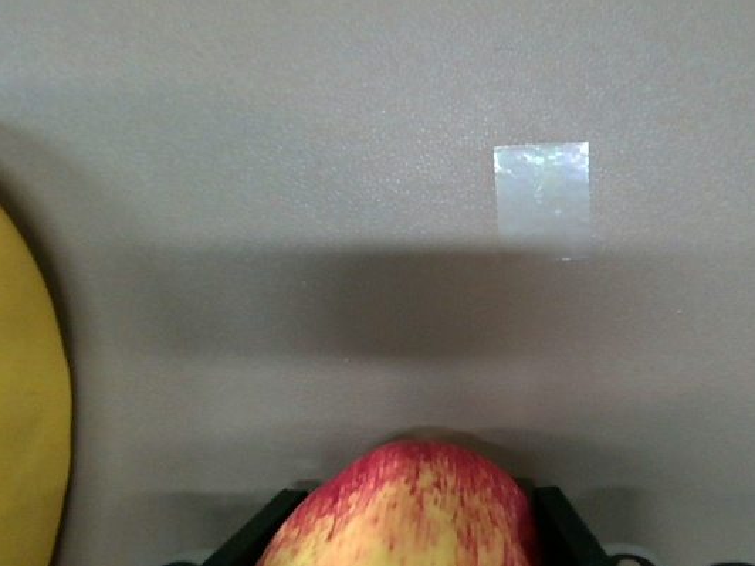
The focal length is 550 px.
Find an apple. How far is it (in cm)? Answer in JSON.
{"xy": [416, 541], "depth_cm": 10.7}
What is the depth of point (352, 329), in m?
0.143
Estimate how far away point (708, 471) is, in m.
0.147
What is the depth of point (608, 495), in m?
0.148
